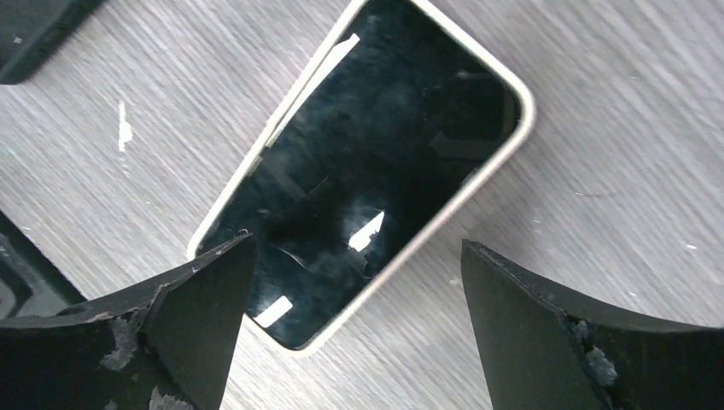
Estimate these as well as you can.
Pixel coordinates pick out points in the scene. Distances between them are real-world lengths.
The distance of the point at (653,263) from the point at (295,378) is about 16.9 cm.
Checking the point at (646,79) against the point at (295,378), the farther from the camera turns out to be the point at (295,378).
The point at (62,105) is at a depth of 17.9 cm.
